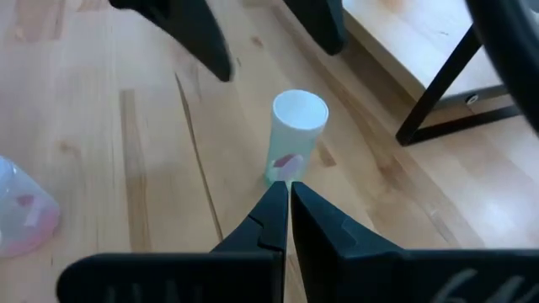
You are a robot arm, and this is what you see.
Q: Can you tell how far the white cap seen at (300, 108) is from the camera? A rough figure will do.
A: Approx. 13 centimetres
